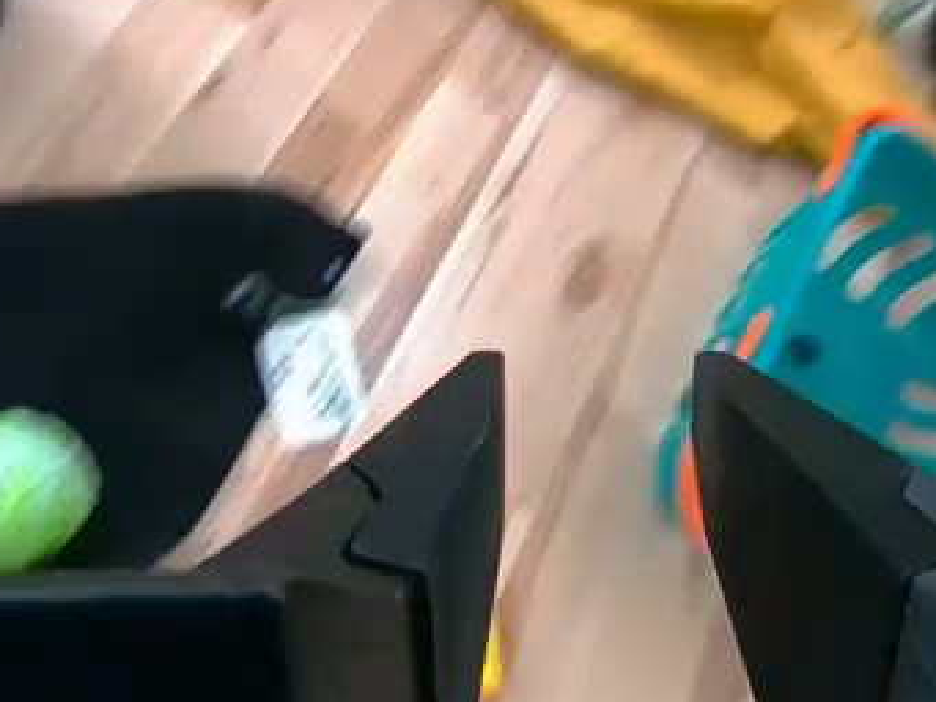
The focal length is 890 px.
Operator: Ranked by vertical place in the image, with rank 1 nearest the top edge, which of the white tag @ (311, 374) or the lime-green ball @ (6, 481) has the lower-numbered rank?
Robot: the white tag
Operator: If this photo were flipped top-to-bottom, which side of the lime-green ball would the white tag @ (311, 374) be on: left or right?
Robot: right
Operator: Two claims: the white tag @ (311, 374) is to the left of the lime-green ball, or the white tag @ (311, 374) is to the right of the lime-green ball, from the camera's view. Which direction appears in the false claim: right or left?
Robot: left
Operator: Cropping slivers off the image's upper edge, which object is lost sooner, the lime-green ball or the white tag @ (311, 374)?
Robot: the white tag
